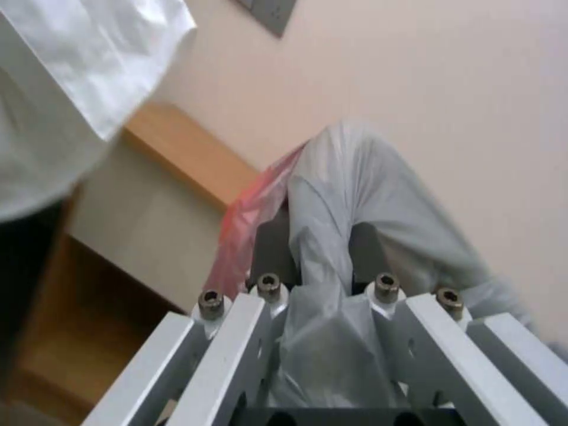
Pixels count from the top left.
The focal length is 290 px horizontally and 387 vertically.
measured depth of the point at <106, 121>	25 cm.
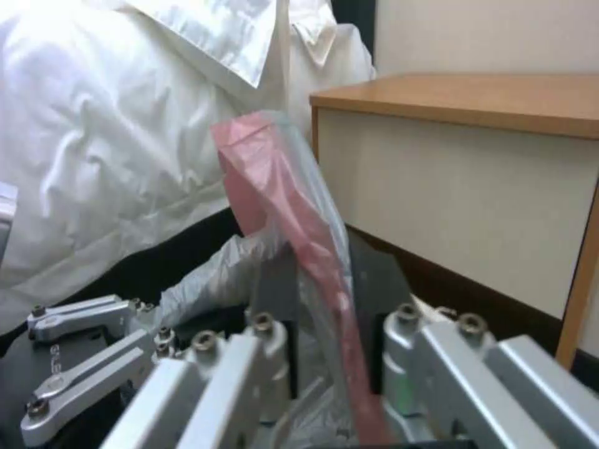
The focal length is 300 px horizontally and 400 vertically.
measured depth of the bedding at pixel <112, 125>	37 cm.
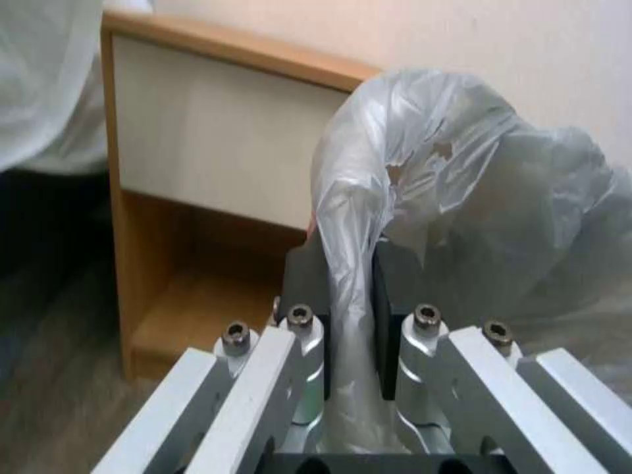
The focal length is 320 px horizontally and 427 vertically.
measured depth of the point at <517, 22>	66 cm.
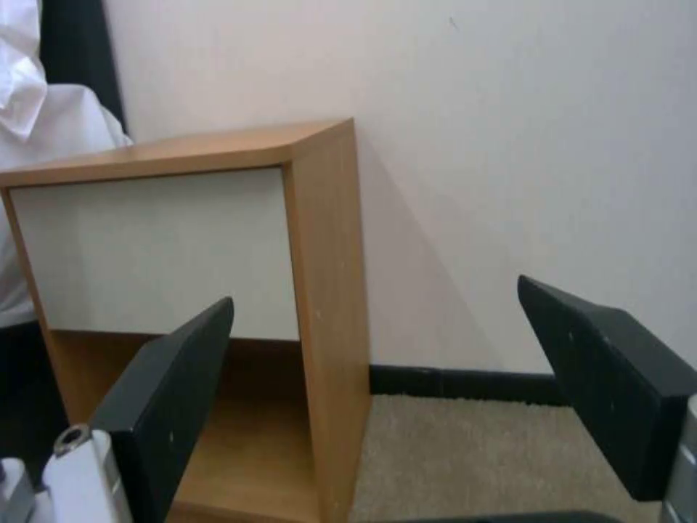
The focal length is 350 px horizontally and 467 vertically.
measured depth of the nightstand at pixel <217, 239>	39 cm.
